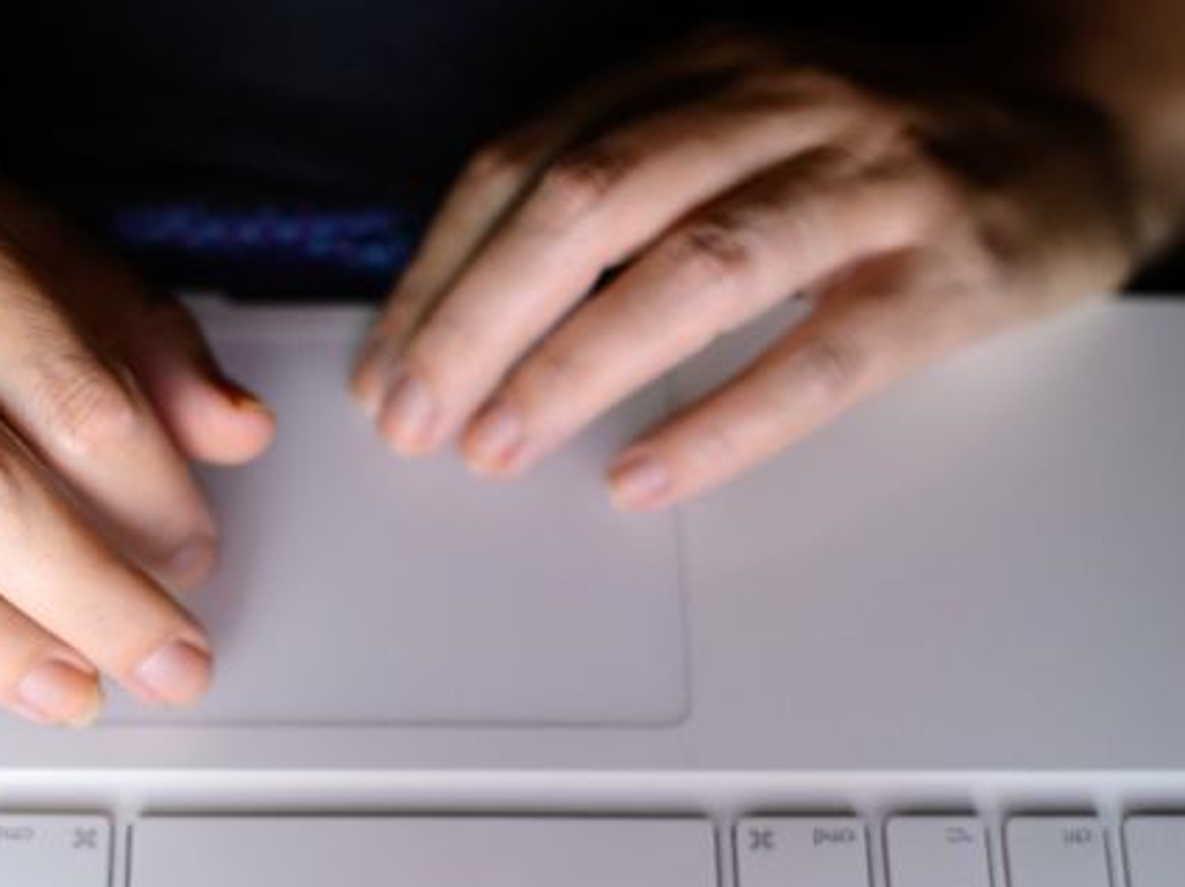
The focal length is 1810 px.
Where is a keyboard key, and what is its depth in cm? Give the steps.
Location: (419, 868)
Opposite edges: (129, 874), (715, 868)
Size in pixels = √((715 − 129)² + (874 − 868)²) = 586 px
Actual size ≈ 9.2 cm
Depth = focal length × actual size / size in pixels = 1810 × 9.2 / 586 = 28.4 cm
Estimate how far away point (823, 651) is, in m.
0.294
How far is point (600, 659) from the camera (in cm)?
29.5
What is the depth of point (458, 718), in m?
0.292
